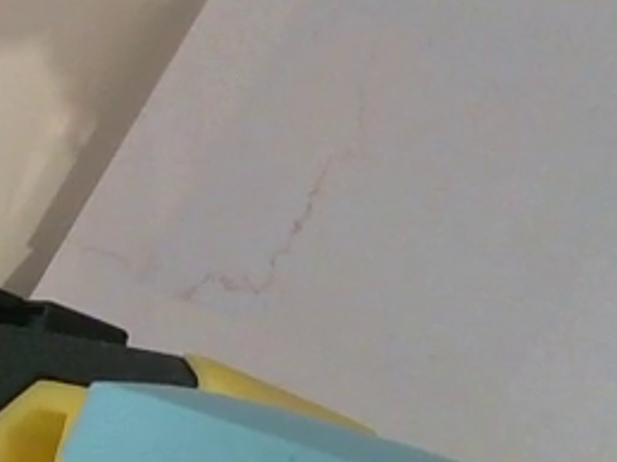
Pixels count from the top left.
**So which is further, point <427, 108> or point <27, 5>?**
point <27, 5>

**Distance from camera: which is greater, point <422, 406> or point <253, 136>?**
point <253, 136>

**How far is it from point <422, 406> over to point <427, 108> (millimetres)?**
158

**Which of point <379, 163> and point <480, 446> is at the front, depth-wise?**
point <480, 446>

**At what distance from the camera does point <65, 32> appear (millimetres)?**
677

